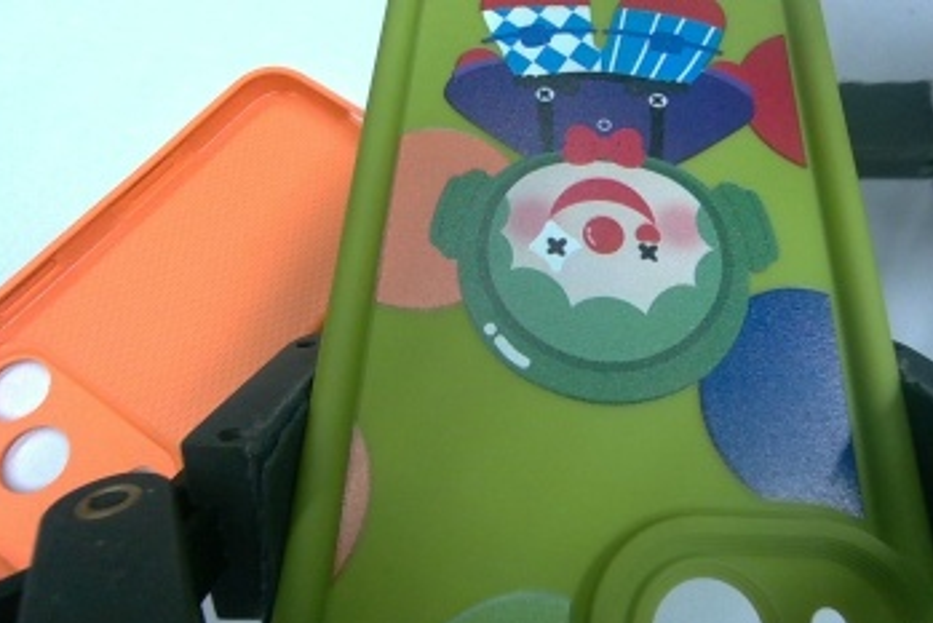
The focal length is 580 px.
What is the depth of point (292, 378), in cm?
7.0
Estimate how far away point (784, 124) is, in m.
0.080
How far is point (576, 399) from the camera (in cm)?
6.8
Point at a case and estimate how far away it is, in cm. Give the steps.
Position in the image: (600, 442)
Endpoints: (327, 320), (886, 320)
Size in pixels = 886 - 327 = 559 px
True size ≈ 6.8 cm
Distance = focal length · true size / size in pixels = 580 · 6.8 / 559 = 7.1 cm
